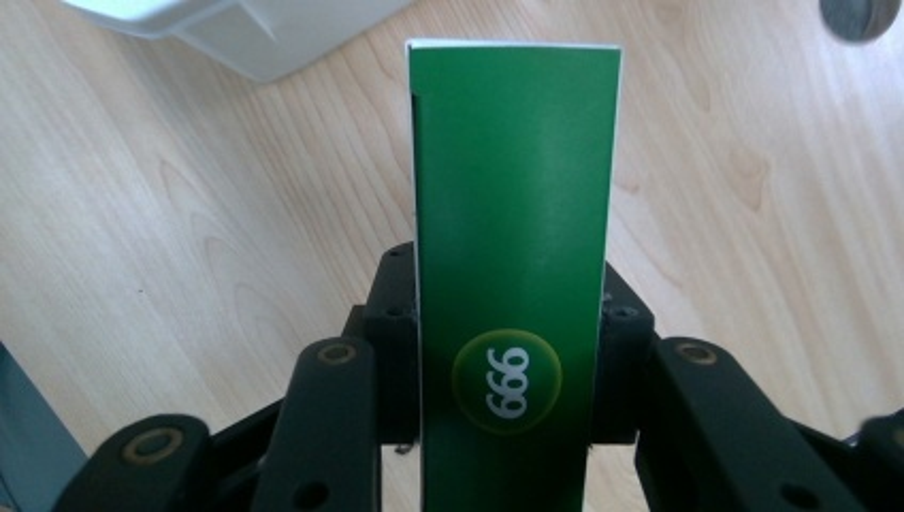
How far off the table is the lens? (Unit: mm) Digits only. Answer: 259
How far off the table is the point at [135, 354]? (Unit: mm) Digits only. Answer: 0
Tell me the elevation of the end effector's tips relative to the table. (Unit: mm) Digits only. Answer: 150
